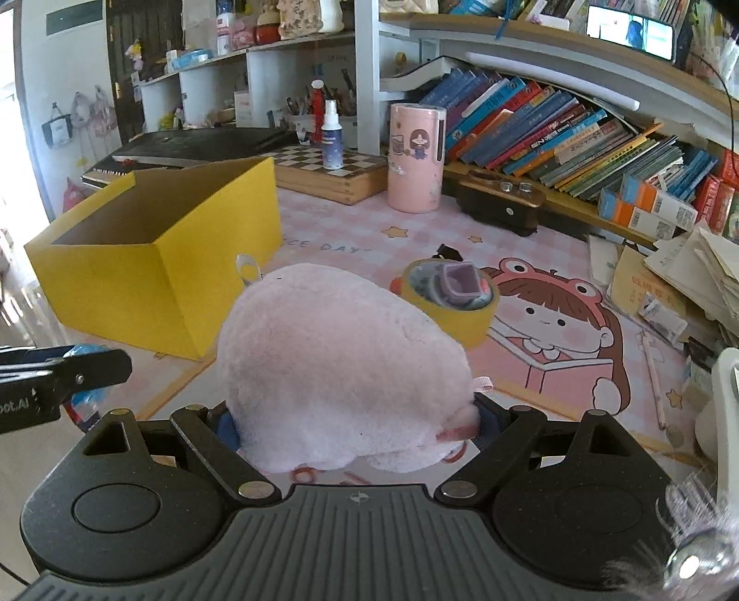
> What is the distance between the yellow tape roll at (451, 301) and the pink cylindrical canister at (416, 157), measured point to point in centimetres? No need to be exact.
27 centimetres.
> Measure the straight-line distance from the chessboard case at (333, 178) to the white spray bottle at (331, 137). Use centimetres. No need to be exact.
7 centimetres.
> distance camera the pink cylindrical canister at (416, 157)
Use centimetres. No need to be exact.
45 centimetres.
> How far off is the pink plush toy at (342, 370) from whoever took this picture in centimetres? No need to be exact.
9 centimetres.
